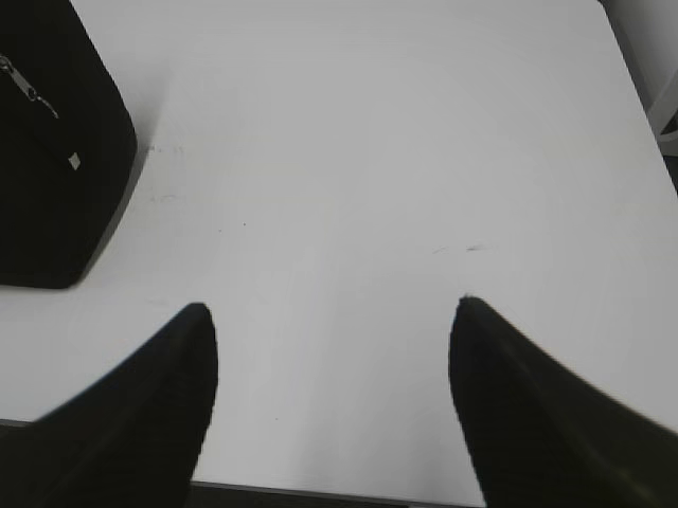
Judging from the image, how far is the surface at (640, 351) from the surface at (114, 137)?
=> 0.42 m.
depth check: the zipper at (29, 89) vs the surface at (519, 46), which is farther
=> The surface at (519, 46).
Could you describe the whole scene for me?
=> A mostly bare white surface fills the view, with a few small dark marks on it. A black item with a silvery metal piece sits at the upper left. Two dark, blurry gripper fingers reach in from the bottom corners.
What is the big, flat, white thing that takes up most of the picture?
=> A white tabletop
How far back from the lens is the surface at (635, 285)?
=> 0.40 m.
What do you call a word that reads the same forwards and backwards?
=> A word that reads the same in both directions is called a palindrome.
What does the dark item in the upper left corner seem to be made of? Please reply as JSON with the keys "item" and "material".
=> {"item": "dark item in the upper left corner", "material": "fabric"}
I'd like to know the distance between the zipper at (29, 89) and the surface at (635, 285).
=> 0.44 m.
